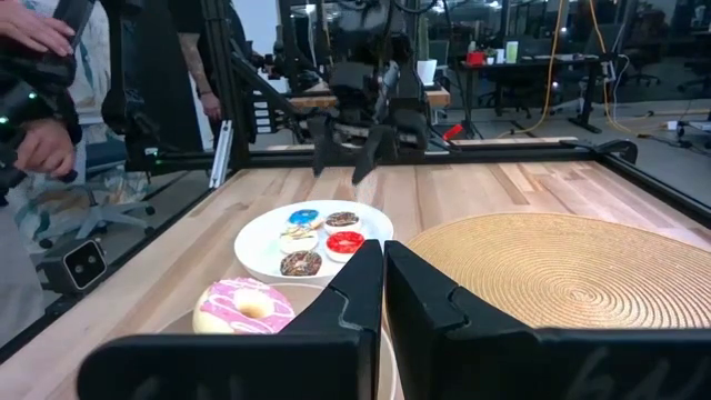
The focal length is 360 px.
Q: is the camera less than 30 millimeters away from the spot at <362, 285>
(Y/N)
A: N
Q: Which one's further back, the spot at <387, 117> or the spot at <258, 90>?
A: That would be the spot at <258, 90>.
Q: For the spot at <374, 212> and the spot at <270, 178>, whose distance to the camera is larger?
A: The more distant is the spot at <270, 178>.
Q: Pick the farther one: the spot at <62, 197> or the spot at <404, 135>.
A: That's the spot at <62, 197>.
